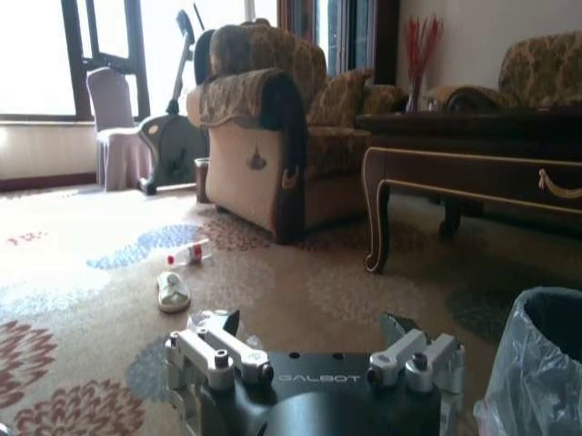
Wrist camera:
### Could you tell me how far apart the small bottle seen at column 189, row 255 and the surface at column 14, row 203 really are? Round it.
Estimated: 79 in.

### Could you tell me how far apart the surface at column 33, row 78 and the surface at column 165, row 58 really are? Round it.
Estimated: 51 in.

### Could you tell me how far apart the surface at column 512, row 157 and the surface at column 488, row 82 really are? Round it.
Estimated: 88 in.

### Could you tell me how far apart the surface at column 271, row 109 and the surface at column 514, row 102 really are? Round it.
Estimated: 80 in.

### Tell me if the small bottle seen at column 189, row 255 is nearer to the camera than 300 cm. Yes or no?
Yes

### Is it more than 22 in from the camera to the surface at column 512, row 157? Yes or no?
Yes

